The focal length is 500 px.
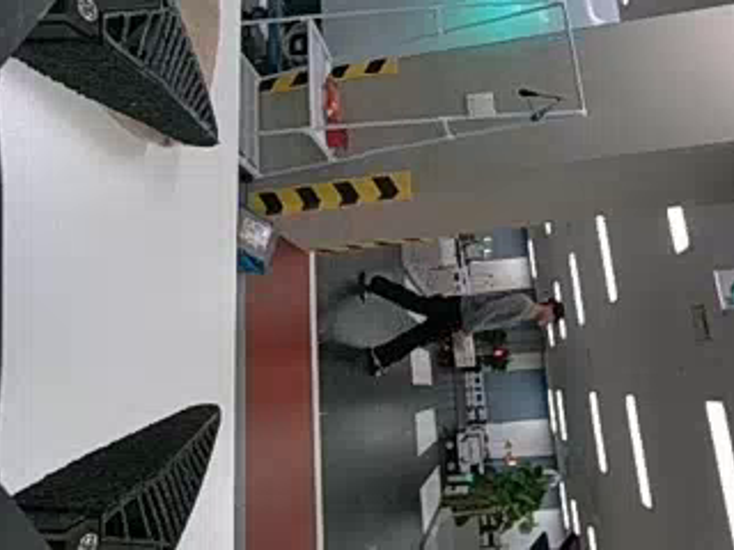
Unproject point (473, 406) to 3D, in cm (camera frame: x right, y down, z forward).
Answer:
(321.3, 395.5, 1467.6)

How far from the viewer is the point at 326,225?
2750 millimetres

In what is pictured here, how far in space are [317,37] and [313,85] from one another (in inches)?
11.76

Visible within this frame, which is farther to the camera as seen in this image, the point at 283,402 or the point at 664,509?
the point at 664,509

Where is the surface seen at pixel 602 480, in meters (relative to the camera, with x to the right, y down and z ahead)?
(3.983, 3.487, 8.045)

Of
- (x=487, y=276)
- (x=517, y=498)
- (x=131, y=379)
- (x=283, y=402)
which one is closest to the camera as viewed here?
(x=131, y=379)

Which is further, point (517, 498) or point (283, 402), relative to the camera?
point (517, 498)

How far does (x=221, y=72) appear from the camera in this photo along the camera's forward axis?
0.626 meters

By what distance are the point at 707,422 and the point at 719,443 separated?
323 millimetres

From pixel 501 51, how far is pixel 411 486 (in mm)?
5070

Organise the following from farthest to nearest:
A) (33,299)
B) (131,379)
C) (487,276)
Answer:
(487,276) > (131,379) > (33,299)

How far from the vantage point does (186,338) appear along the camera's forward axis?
0.501 meters

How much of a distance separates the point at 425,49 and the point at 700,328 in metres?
2.949

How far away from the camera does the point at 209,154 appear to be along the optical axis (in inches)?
22.83

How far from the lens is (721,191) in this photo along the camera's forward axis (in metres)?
2.433

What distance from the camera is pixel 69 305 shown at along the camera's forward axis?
1.227ft

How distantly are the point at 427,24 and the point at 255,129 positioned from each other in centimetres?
99.8

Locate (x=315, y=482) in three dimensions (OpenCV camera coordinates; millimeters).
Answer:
(-308, 1272, 3093)

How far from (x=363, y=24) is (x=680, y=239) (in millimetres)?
2955

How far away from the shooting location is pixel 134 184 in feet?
1.494

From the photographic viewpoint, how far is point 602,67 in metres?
2.142

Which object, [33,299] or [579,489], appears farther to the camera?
[579,489]

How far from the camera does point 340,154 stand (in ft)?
7.684
